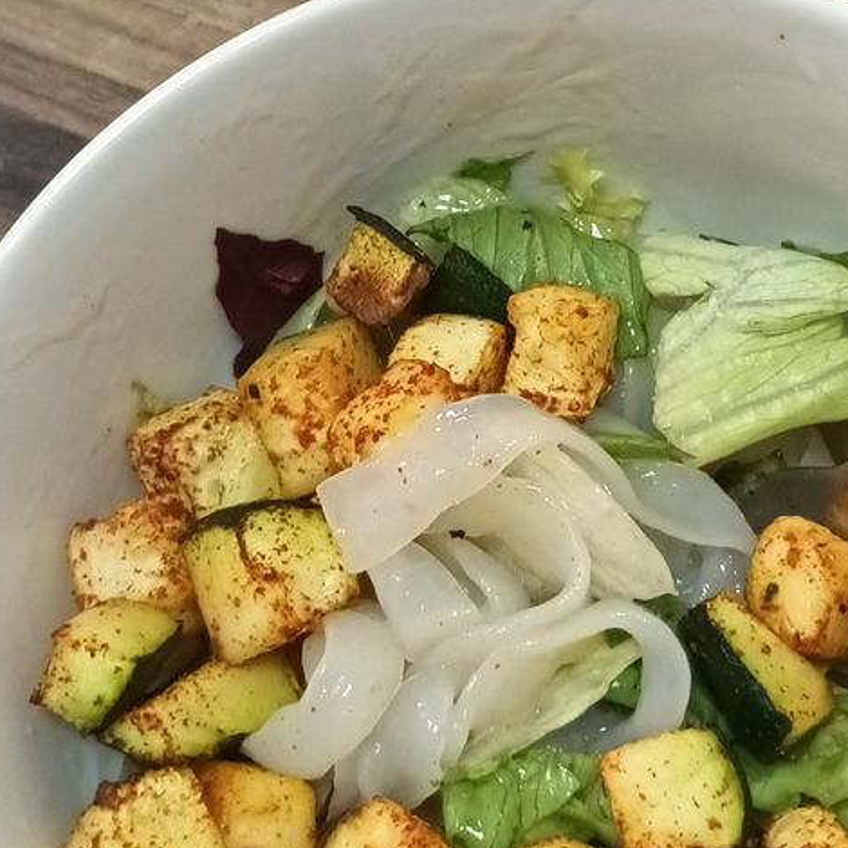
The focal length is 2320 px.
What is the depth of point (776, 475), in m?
0.294
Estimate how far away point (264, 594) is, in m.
0.270
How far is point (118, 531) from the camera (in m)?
0.277
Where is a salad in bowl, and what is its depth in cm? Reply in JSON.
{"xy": [580, 697], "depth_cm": 27.6}
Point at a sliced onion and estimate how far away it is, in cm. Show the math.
Pixel: (446, 473)
Opposite edges: (329, 515), (580, 428)
Apparent size = sqrt((580 - 329)^2 + (515 - 428)^2) = 266 px
Physical size ≈ 3.1 cm
Distance from the camera = focal length * physical size / apparent size = 2320 * 3.1 / 266 = 27.0 cm
